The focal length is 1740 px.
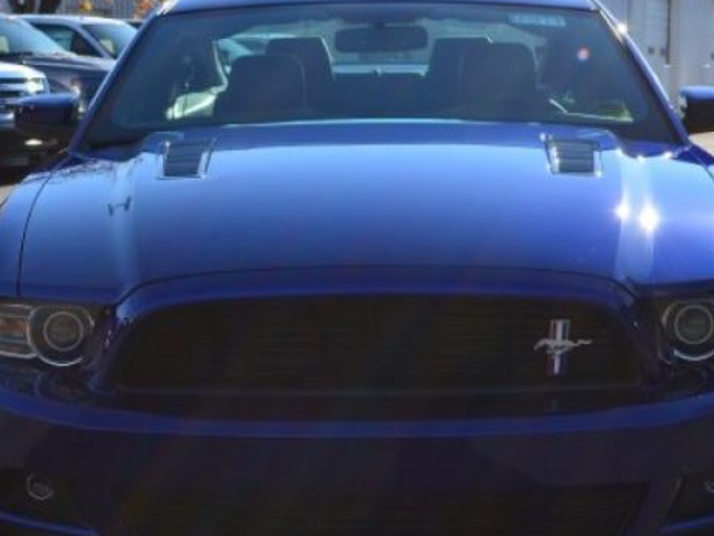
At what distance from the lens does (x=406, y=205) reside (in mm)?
3689

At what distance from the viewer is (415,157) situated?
4101mm

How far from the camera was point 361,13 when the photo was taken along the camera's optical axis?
5263 millimetres

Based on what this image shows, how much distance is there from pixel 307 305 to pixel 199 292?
0.22m

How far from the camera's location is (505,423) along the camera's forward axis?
10.6 ft

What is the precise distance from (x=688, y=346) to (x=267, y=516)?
895mm

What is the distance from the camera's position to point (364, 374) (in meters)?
3.32

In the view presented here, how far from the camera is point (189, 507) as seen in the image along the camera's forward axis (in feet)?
10.8

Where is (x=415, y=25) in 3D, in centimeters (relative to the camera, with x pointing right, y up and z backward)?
(17, 71, -514)

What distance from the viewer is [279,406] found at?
3283mm

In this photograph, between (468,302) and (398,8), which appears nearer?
(468,302)

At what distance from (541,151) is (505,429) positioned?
1.17 metres

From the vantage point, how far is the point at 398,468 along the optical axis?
3179 millimetres

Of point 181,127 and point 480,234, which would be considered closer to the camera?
point 480,234

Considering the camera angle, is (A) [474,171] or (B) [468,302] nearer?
(B) [468,302]

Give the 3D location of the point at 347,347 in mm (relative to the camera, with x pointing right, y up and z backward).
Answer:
(-18, -154, -3346)

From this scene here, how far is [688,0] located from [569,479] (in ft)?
122

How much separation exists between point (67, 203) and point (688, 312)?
1.44m

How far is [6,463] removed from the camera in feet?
11.2

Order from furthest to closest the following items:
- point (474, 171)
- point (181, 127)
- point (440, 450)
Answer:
point (181, 127), point (474, 171), point (440, 450)

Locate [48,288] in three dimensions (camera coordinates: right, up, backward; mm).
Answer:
(-623, -43, -3523)

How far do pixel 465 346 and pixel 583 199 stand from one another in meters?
0.58

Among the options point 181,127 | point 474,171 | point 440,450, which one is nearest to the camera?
point 440,450
